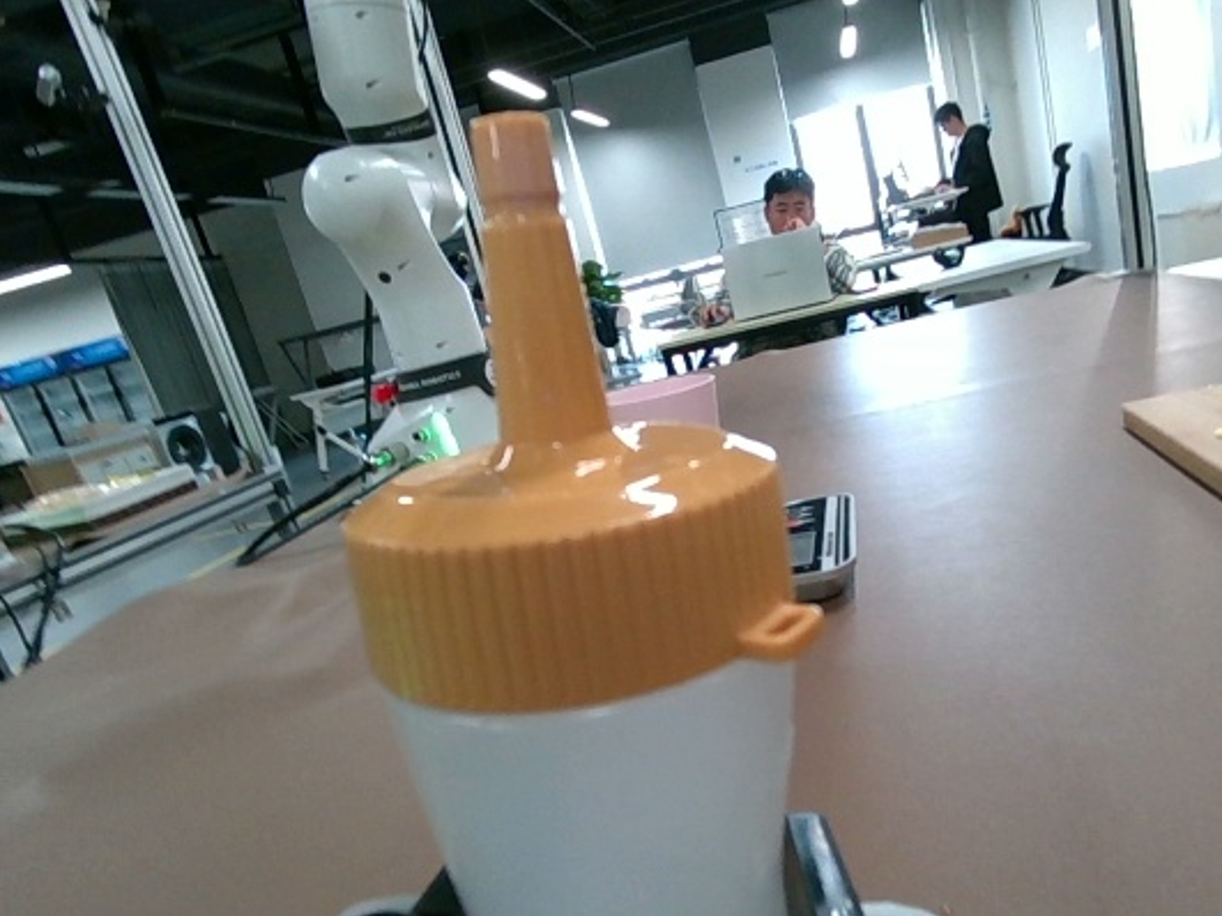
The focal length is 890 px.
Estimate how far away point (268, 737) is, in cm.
47.0
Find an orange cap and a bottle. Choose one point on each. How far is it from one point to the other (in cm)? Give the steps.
Orange cap: pixel (578, 565), depth ~ 9.9 cm
Bottle: pixel (587, 629), depth ~ 10.0 cm
Gap in the image plane ~ 0.7 cm
Depth gap = 10.0 - 9.9 = 0.1 cm
Straight-line distance = sqrt(gap in the image plane**2 + depth gap**2) = sqrt(0.7**2 + 0.1**2) = 0.7 cm
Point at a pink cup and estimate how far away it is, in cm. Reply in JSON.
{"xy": [684, 399], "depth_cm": 49.5}
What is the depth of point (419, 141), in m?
1.07
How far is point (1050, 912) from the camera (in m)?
0.24
